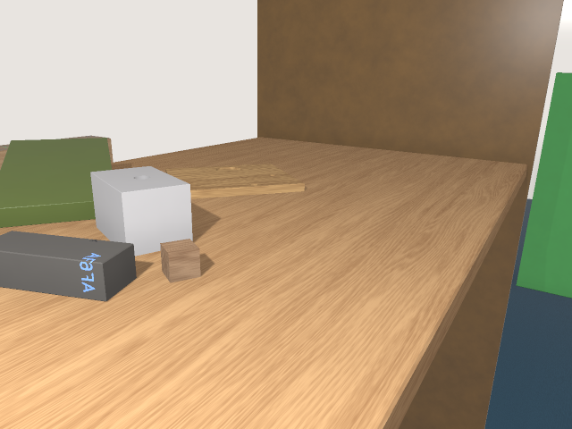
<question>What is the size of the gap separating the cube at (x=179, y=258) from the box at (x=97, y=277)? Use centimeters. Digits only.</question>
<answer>2.4</answer>
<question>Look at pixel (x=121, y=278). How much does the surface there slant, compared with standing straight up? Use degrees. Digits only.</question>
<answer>0</answer>
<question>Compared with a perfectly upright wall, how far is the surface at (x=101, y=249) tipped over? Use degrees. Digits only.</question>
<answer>90</answer>
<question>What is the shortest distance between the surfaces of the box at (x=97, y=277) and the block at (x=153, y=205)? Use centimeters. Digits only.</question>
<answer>4.1</answer>
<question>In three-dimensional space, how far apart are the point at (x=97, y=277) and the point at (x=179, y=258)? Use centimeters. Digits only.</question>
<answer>6.8</answer>
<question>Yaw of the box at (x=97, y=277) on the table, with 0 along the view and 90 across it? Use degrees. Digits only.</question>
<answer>78</answer>
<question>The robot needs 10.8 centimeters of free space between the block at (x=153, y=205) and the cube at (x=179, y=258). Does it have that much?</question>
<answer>Nope.</answer>
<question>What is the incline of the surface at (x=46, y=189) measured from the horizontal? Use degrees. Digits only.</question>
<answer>12</answer>
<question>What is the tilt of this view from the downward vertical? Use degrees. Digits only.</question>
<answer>73</answer>
